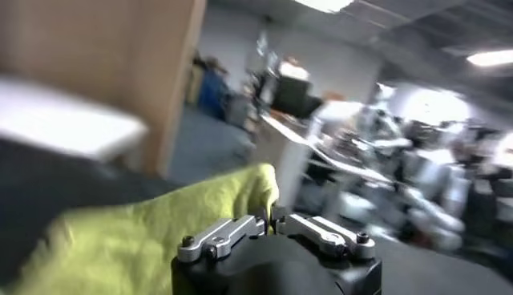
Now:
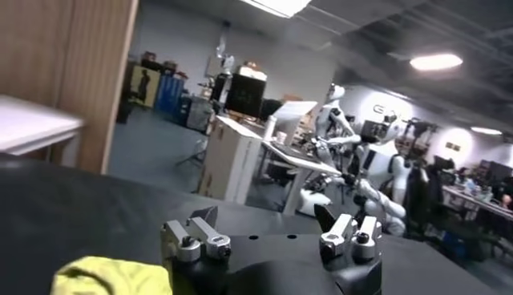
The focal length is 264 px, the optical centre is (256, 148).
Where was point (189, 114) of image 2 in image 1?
[229, 109]
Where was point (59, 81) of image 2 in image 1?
[123, 84]
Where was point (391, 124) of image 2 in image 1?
[446, 130]
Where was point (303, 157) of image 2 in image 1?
[348, 162]
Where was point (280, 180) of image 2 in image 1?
[317, 180]
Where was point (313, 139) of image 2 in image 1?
[353, 140]
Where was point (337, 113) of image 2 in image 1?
[383, 115]
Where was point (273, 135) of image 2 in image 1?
[317, 138]
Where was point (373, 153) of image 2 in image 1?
[423, 160]
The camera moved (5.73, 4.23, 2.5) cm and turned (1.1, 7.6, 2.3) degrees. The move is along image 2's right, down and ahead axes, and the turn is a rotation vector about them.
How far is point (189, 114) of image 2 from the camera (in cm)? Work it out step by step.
Same point in image 1: (229, 109)
Lens distortion: small
Without the rotation = (229, 109) rotated by (-1.1, -7.6, -2.3) degrees = (192, 115)
Parallax in x = 192 − 189 = 3 px, too small to triangulate
Depth ≈ 613.0 cm
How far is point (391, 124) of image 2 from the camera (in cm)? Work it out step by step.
Same point in image 1: (446, 130)
Lens distortion: small
Without the rotation = (446, 130) rotated by (-1.1, -7.6, -2.3) degrees = (396, 130)
Parallax in y = 130 − 124 = 6 px, too small to triangulate
Depth ≈ 200.3 cm
